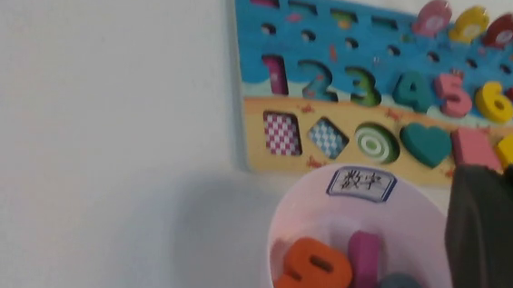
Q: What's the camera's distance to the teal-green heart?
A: 0.393 m
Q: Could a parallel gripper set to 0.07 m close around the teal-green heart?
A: yes
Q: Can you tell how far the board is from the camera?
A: 0.419 m
